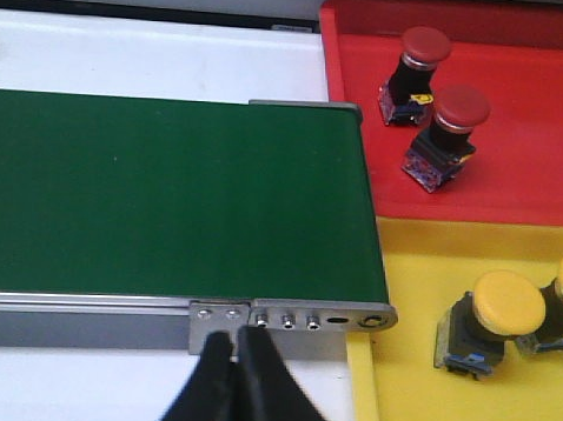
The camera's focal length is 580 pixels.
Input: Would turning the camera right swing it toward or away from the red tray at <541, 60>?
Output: toward
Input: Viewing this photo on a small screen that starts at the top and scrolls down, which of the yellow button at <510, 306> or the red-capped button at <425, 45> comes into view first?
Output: the red-capped button
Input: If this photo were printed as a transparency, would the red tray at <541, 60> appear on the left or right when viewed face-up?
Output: right
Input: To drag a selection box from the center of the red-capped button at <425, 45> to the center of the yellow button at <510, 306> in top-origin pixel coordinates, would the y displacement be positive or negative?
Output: positive
